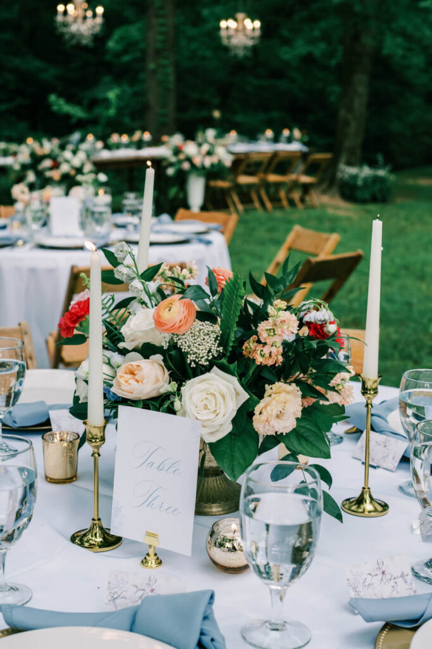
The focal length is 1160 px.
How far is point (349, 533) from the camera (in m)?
1.574
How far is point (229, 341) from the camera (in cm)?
151.1
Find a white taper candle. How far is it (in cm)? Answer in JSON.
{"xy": [374, 304], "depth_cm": 161.9}
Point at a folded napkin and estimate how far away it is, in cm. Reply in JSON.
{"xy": [376, 418], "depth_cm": 191.1}
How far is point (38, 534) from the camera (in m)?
1.559
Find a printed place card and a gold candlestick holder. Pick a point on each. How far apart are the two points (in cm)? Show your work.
Printed place card: pixel (155, 477), depth ≈ 148.7 cm
Gold candlestick holder: pixel (365, 495), depth ≈ 164.6 cm
Difference in the image plane ≈ 29.3 cm
Depth difference = 164.6 - 148.7 = 15.9 cm
Straight-line distance = sqrt(difference in the image plane^2 + depth difference^2) = sqrt(29.3^2 + 15.9^2) = 33.3 cm
